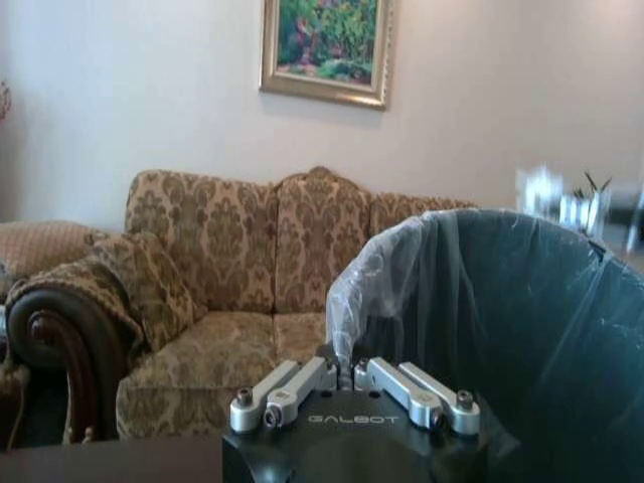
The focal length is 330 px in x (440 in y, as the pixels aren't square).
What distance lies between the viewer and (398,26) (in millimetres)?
2132

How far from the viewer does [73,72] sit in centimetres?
179.6

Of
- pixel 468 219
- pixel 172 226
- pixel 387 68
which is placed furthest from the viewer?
pixel 387 68

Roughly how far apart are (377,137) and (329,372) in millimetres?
2071

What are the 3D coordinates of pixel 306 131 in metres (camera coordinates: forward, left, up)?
(2.085, 0.116, 0.526)

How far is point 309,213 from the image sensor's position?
1826 mm

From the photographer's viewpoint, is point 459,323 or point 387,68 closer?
point 459,323

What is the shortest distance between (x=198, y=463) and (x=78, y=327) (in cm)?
67.5

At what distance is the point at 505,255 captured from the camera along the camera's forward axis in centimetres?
30.0

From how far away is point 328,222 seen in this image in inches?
72.47

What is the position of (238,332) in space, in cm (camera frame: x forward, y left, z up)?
(141.6, 37.1, -29.4)

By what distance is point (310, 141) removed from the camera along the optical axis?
209.3 centimetres

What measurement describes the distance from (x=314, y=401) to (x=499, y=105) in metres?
2.59

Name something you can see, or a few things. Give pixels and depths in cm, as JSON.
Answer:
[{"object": "bin", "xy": [502, 321], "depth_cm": 30.4}]

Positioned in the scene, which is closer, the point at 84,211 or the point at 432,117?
the point at 84,211

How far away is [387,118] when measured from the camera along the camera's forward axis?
2.18 m

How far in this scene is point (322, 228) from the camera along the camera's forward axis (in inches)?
72.05

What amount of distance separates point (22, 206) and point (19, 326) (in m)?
1.07
